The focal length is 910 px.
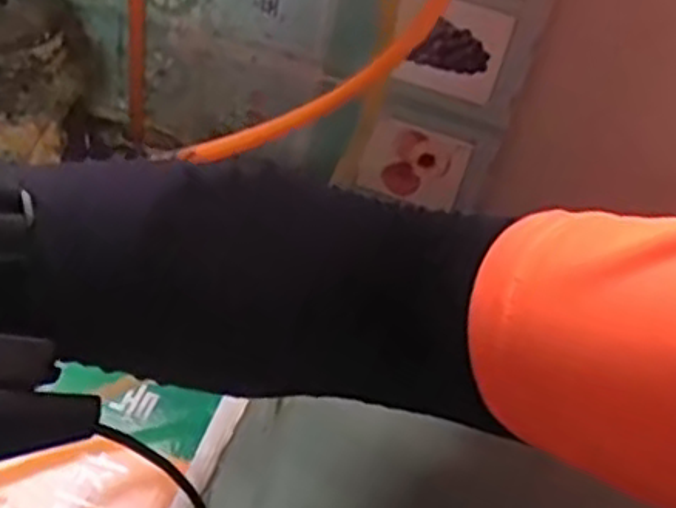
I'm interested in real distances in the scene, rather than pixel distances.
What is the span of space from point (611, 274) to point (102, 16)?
16.42 inches

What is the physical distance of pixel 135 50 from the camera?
592mm

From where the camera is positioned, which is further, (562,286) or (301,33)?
(301,33)

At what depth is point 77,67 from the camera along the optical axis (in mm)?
523

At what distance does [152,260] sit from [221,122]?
31.5 centimetres

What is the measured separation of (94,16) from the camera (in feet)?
1.94

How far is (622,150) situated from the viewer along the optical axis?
1.856 ft

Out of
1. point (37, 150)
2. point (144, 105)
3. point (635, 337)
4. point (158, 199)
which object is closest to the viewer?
point (635, 337)

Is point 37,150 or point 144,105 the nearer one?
point 37,150

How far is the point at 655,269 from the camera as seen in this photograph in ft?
0.92

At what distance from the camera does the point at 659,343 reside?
269mm

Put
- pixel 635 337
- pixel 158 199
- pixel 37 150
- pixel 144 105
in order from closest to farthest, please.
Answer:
1. pixel 635 337
2. pixel 158 199
3. pixel 37 150
4. pixel 144 105

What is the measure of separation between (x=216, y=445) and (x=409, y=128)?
23.4cm

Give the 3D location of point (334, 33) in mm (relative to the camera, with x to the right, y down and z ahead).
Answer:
(-3, -132, 554)

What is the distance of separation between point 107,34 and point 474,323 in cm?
38.3

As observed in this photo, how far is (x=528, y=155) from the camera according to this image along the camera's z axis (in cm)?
56.5

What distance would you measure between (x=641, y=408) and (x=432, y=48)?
313 mm

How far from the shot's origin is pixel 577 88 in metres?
0.55

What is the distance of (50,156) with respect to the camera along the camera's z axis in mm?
533

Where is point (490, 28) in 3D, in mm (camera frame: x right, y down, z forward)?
(83, -124, 519)

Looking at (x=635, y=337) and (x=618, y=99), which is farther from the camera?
(x=618, y=99)

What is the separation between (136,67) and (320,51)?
0.13 m

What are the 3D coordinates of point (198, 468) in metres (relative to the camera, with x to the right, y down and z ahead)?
(-0.070, 0.108, 0.452)
